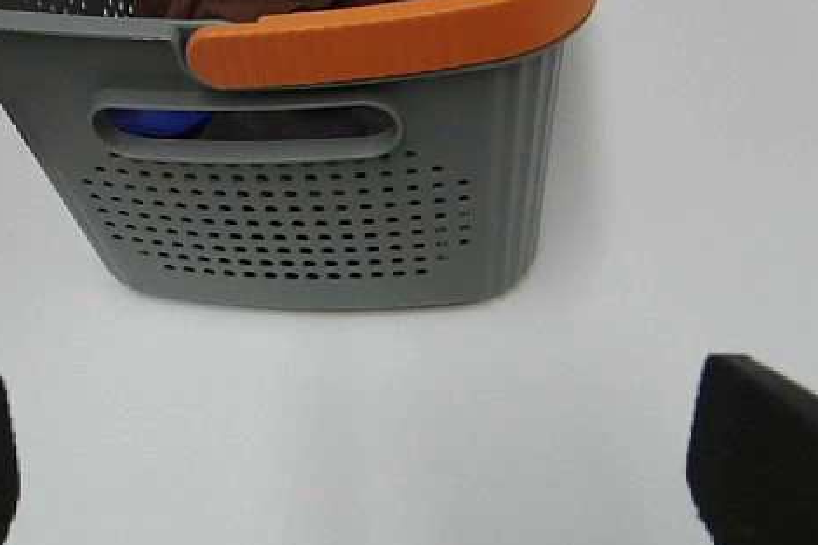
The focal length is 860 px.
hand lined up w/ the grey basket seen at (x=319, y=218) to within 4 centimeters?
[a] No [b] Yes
[a] No
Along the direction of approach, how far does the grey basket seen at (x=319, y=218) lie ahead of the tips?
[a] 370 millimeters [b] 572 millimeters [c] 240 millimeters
[c] 240 millimeters
